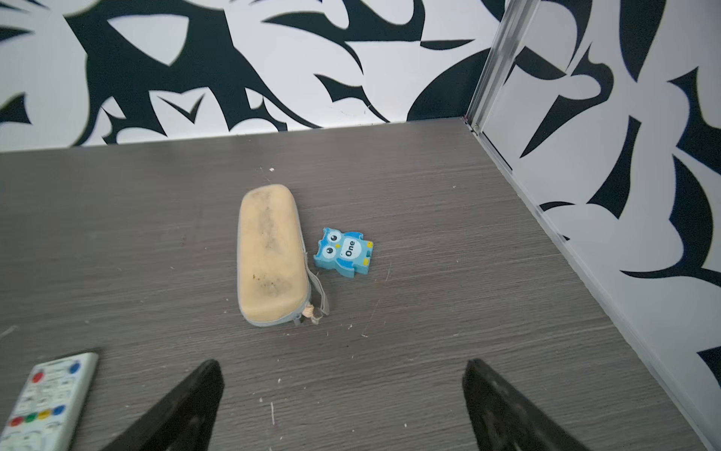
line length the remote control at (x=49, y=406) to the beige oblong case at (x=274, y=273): 0.22 m
